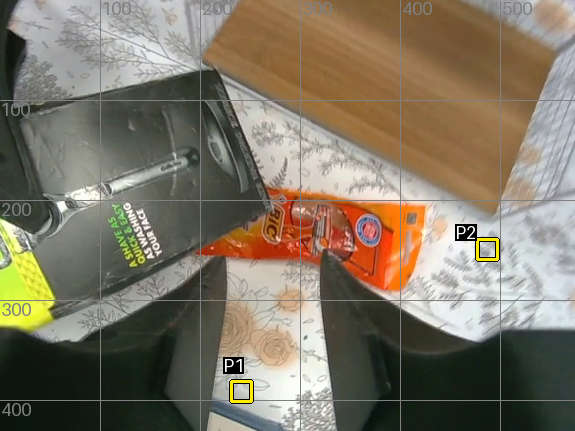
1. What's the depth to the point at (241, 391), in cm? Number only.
29.5
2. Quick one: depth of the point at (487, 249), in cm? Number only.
34.4
